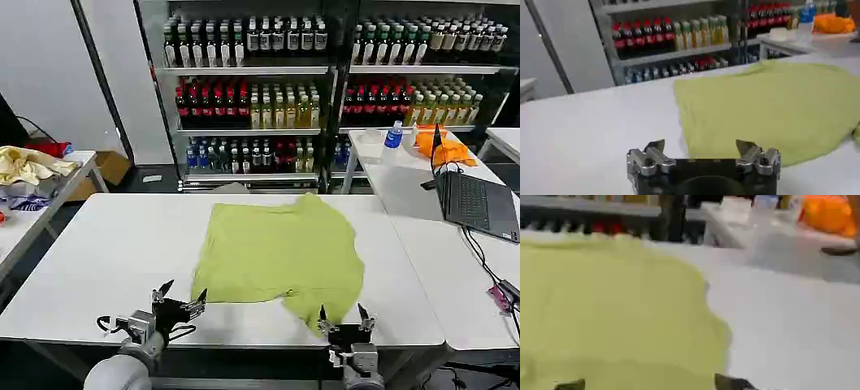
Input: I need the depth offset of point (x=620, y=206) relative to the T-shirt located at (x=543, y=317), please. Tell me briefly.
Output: 97.7 centimetres farther.
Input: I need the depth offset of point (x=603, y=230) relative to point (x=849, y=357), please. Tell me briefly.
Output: 106.0 centimetres farther.
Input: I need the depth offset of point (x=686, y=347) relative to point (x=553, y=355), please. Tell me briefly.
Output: 5.7 centimetres farther.
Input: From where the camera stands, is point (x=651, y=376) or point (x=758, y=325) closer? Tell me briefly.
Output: Going with point (x=651, y=376).
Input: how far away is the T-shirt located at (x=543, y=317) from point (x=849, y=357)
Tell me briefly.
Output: The distance is about 36.2 centimetres.
